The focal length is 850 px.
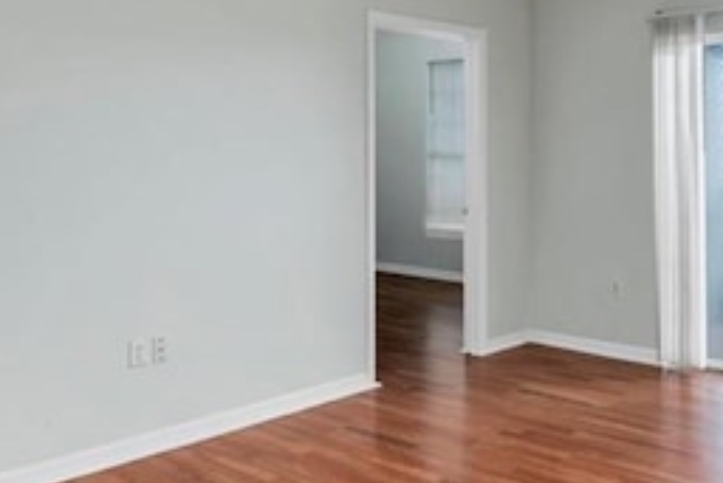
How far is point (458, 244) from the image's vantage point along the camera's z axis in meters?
8.57

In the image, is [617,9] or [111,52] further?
[617,9]

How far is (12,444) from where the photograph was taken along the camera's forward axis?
382cm

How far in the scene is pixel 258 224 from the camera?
448 centimetres

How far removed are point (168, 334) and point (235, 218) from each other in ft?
2.03

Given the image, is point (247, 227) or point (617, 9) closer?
point (247, 227)

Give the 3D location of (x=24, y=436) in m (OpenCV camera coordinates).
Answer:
(-1.31, 0.76, 3.85)

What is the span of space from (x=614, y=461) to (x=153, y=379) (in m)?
2.10

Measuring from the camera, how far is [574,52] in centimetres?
555

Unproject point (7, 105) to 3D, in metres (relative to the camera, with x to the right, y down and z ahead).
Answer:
(-1.37, -0.56, 3.65)

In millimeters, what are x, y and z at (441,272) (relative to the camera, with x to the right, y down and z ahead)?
(863, 306, 8862)

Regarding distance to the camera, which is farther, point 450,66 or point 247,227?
point 450,66

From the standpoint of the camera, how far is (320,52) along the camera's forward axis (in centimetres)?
463

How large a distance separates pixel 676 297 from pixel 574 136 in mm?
1297

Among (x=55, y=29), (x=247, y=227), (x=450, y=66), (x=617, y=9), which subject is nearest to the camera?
(x=55, y=29)

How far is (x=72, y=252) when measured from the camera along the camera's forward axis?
12.8ft

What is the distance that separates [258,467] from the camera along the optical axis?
12.9 ft

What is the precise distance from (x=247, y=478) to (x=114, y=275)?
1.05 meters

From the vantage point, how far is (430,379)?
17.0ft

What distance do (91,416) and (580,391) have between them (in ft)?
8.13

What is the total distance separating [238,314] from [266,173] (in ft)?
2.34

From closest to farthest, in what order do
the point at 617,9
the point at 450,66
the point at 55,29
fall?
the point at 55,29 → the point at 617,9 → the point at 450,66

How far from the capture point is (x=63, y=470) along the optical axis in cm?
395
